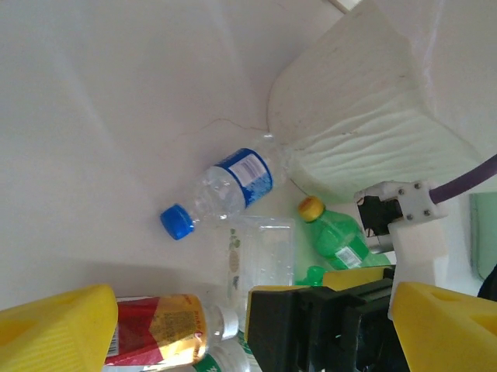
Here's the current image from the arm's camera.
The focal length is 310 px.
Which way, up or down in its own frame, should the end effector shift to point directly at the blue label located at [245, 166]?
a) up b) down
b) down
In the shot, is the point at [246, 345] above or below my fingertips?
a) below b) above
a) below
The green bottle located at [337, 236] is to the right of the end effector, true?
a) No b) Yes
b) Yes
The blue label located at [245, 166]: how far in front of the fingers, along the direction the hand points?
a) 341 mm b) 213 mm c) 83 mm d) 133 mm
b) 213 mm
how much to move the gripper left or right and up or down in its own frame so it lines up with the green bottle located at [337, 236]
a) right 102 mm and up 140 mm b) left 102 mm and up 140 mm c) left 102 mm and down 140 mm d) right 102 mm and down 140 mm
d) right 102 mm and down 140 mm
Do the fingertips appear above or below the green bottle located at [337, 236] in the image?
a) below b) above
a) below
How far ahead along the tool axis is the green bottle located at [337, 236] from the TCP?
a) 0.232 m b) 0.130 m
a) 0.232 m
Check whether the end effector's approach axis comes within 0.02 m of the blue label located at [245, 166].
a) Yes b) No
b) No
